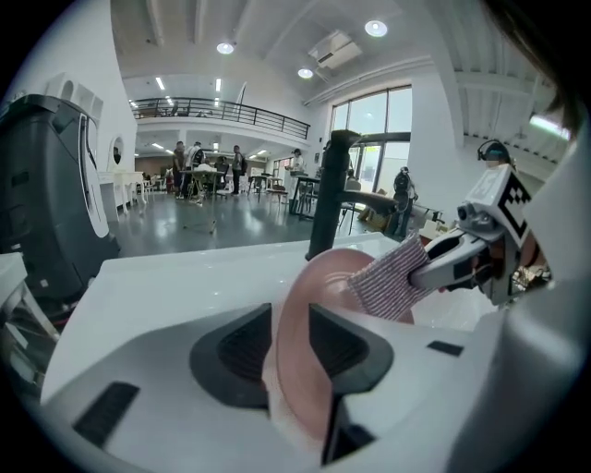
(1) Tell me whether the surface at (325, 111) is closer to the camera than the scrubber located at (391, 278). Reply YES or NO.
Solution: NO
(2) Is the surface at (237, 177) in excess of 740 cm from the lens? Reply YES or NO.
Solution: NO
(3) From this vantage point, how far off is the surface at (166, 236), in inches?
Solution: It's 45.6 in away.
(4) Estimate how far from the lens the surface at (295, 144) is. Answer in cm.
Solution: Looks like 546.6 cm.
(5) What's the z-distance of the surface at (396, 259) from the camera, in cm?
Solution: It's 14.3 cm away.
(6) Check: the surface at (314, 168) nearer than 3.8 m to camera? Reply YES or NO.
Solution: NO
